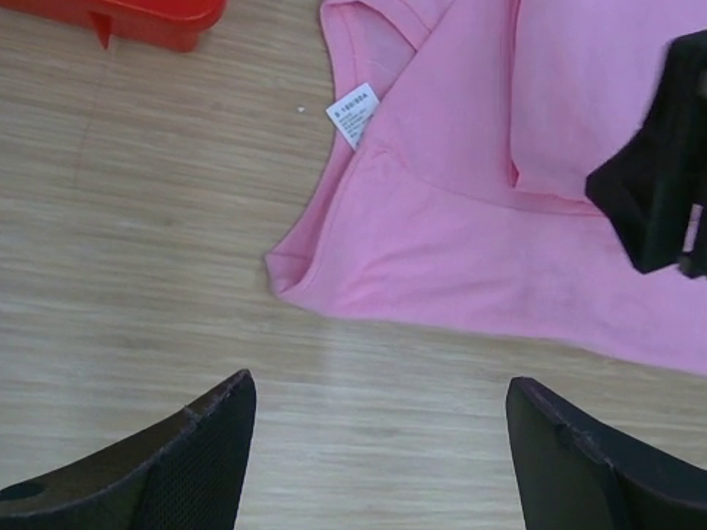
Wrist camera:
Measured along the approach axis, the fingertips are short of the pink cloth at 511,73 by 27.4cm.
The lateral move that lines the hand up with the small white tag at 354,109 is 2.1cm to the left.
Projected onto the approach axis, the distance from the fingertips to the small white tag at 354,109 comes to 23.1cm.
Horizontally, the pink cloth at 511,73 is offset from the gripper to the right.
